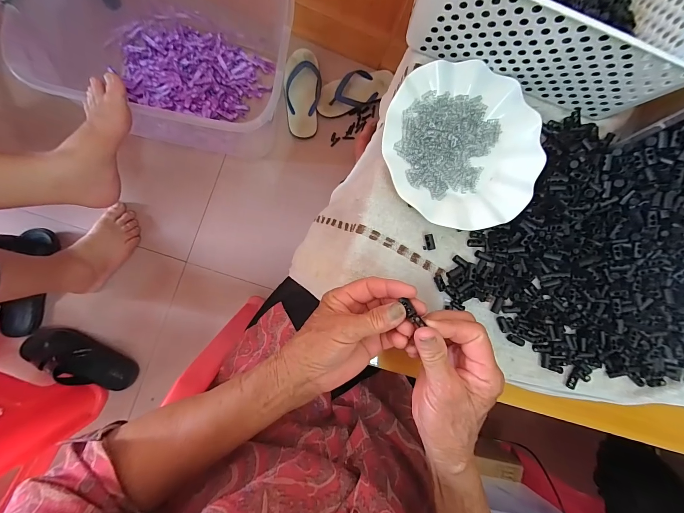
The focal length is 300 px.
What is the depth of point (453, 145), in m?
0.325
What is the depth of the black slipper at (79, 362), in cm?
71.7
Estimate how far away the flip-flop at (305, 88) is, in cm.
80.7
